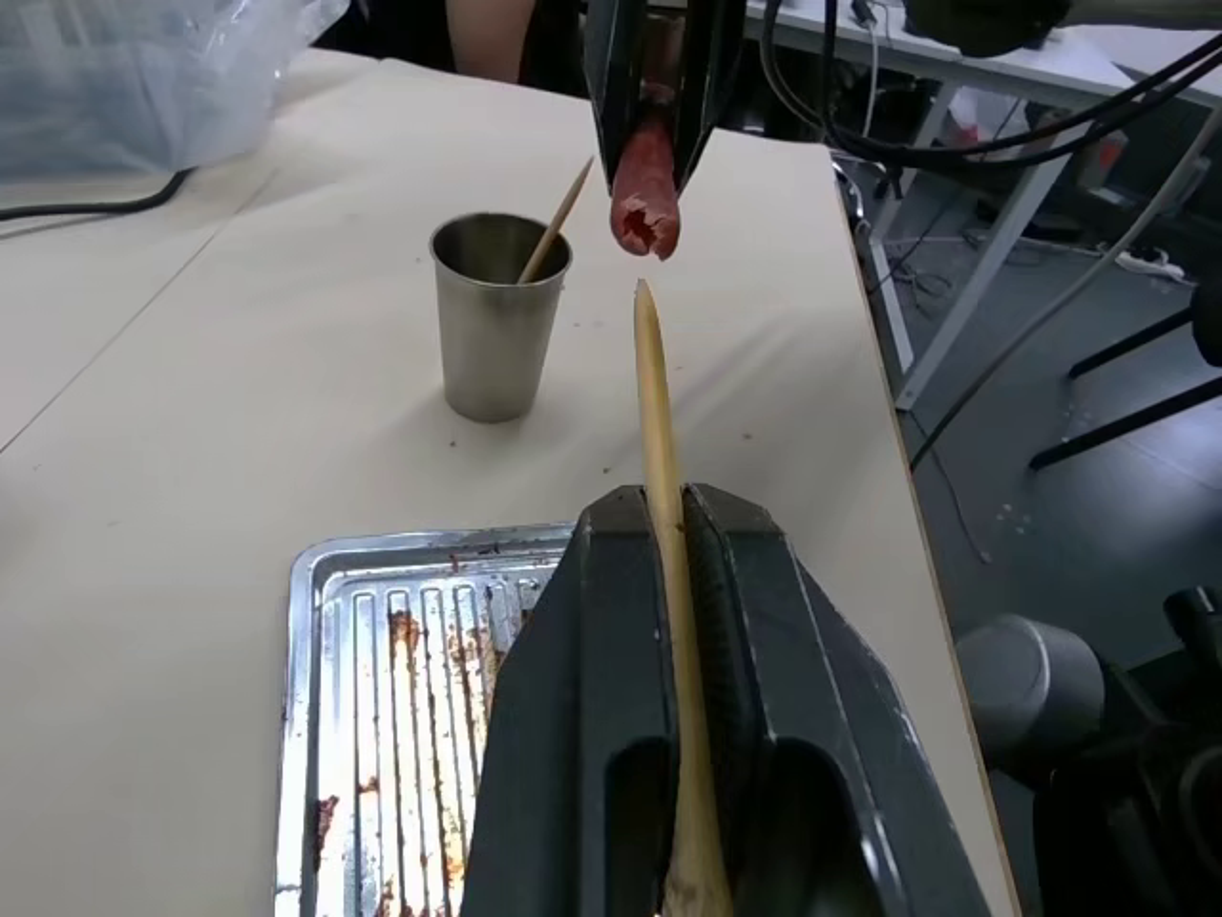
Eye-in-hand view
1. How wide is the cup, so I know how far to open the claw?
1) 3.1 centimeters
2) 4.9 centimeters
2
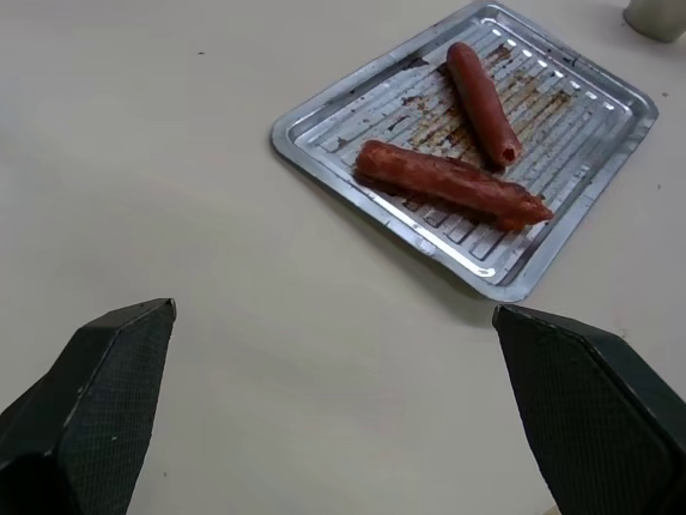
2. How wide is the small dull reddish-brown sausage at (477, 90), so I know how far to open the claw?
1.8 centimeters
